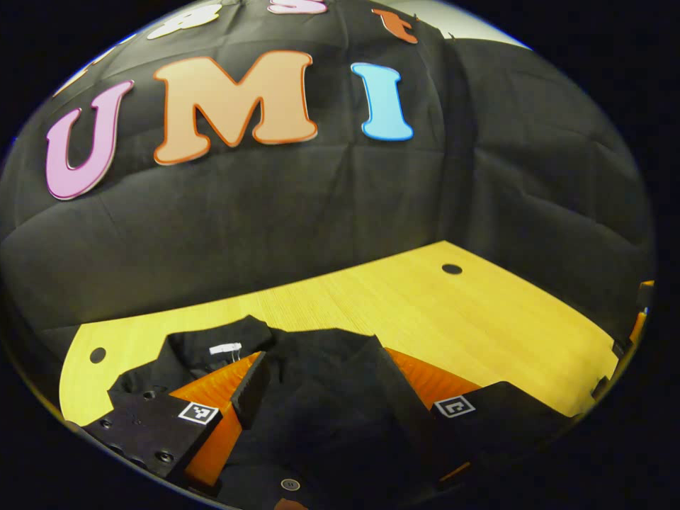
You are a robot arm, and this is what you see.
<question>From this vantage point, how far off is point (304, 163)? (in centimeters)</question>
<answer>41.6 cm</answer>
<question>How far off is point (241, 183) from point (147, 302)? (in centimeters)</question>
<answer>37.6 cm</answer>
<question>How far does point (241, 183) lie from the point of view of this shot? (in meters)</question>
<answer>0.380 m</answer>
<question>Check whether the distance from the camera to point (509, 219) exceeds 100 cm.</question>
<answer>No</answer>
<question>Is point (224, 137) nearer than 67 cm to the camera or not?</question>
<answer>Yes</answer>
